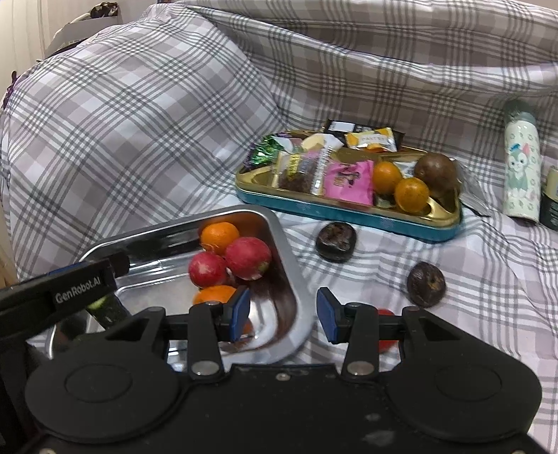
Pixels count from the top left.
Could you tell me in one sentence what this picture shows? A black robot gripper faces a plaid cloth holding a metal tray of fruit, a second tray with fruit and wrapped snacks, and a few loose round items.
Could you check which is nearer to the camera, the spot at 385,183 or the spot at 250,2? the spot at 385,183
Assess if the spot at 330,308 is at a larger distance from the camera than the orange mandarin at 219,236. no
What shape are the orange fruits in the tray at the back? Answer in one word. Round
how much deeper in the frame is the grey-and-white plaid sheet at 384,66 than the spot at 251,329 10.9 cm
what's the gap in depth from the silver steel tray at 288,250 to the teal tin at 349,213 5.6 cm
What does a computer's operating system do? Manages its hardware and software
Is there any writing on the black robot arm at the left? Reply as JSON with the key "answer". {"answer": "yes"}
